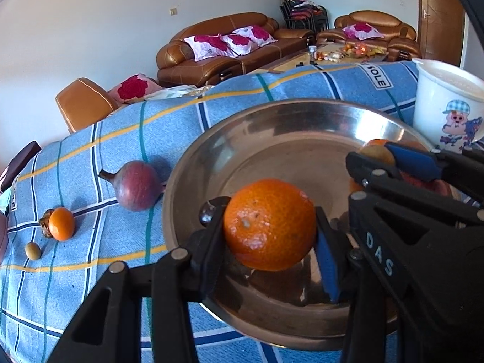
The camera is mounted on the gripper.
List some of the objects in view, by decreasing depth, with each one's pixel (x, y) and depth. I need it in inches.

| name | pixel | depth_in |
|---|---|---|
| pink floral pillow | [360, 31] | 99.9 |
| pink floral pillow | [256, 33] | 98.4 |
| brown leather sofa | [399, 42] | 90.9 |
| pink floral pillow | [241, 45] | 86.6 |
| brown leather sofa | [176, 65] | 79.5 |
| pink floral pillow | [203, 47] | 77.8 |
| pink floral pillow | [133, 90] | 58.8 |
| round metal tray | [305, 144] | 9.0 |
| red fruit | [137, 186] | 6.6 |

